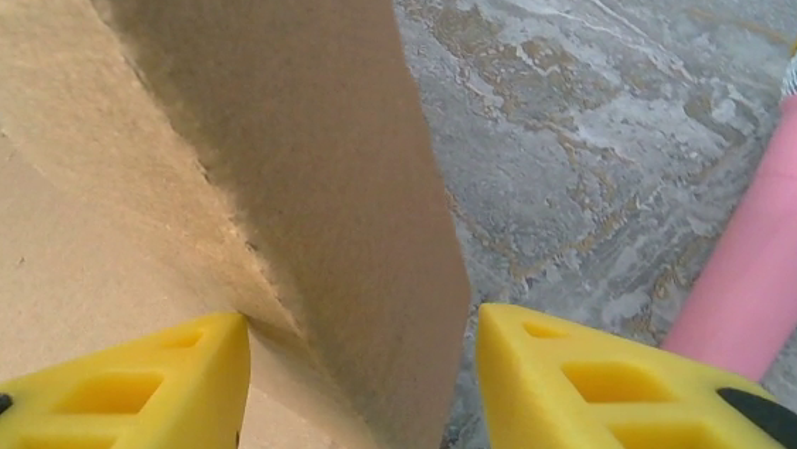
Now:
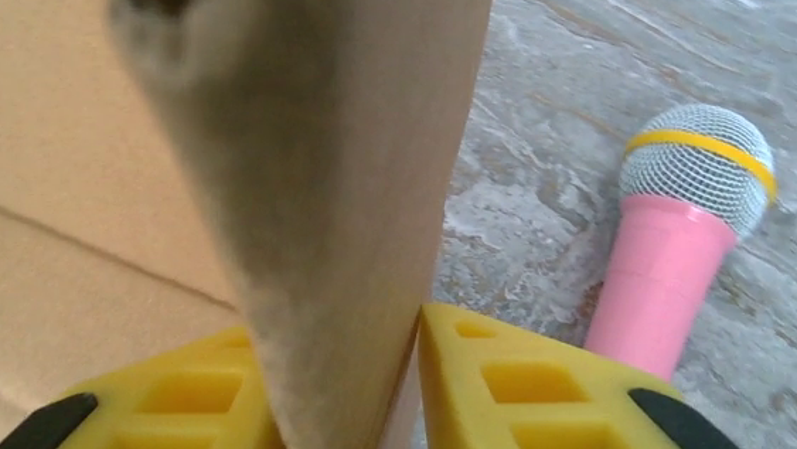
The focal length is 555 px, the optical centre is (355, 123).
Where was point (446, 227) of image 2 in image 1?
[578, 139]
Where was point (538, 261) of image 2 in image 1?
[678, 174]
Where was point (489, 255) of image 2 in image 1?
[621, 166]
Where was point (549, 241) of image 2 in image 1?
[694, 155]
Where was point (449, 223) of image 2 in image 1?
[581, 135]
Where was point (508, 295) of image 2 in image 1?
[640, 205]
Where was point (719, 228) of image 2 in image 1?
out of view
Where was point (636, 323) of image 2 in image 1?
[774, 225]
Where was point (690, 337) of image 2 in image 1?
out of view
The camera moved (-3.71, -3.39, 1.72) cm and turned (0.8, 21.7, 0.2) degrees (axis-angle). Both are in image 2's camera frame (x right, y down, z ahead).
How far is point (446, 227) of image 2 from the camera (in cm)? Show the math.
Match in image 1: (578, 139)
Lens distortion: small
With the camera's turn undone = (578, 139) rotated by (-0.8, -21.7, -0.2) degrees = (357, 145)
Disparity in x = 357 - 446 = -89 px
Pixels from centre = 357 - 355 = 2 px
Depth = (focal length × move right - pixels from centre × move ahead) / disparity = (555 × (-3.71) - 2 × 1.72) / (-89) = (-2059.05 - 3.44) / (-89) = -2062.49 / (-89) = 23.2 cm
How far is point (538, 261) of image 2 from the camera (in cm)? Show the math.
Match in image 1: (678, 174)
Lens distortion: small
With the camera's turn undone = (678, 174) rotated by (-0.8, -21.7, -0.2) degrees = (438, 174)
Disparity in x = 438 - 538 = -100 px
Pixels from centre = 438 - 355 = 83 px
Depth = (focal length × move right - pixels from centre × move ahead) / disparity = (555 × (-3.71) - 83 × 1.72) / (-100) = (-2059.05 - 142.76) / (-100) = -2201.81 / (-100) = 22.0 cm
